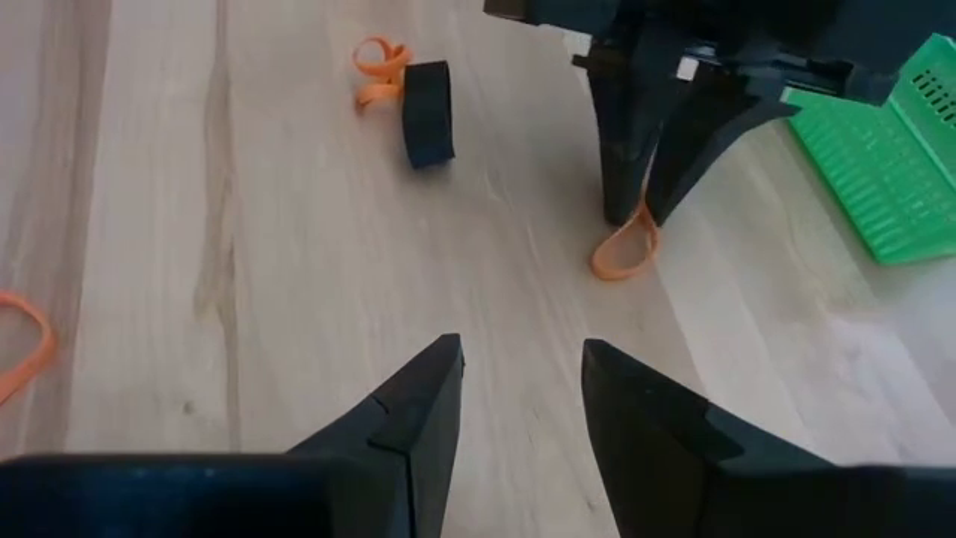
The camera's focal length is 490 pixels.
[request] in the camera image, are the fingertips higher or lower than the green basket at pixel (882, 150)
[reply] lower
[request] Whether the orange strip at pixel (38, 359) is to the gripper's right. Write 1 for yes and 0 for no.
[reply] 0
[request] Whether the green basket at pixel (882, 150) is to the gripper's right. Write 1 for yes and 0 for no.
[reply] 1
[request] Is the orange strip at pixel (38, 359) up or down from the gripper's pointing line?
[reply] down
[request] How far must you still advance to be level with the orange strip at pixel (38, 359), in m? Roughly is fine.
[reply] about 0.03 metres
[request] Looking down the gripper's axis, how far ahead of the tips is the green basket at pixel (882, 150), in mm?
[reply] about 181 millimetres
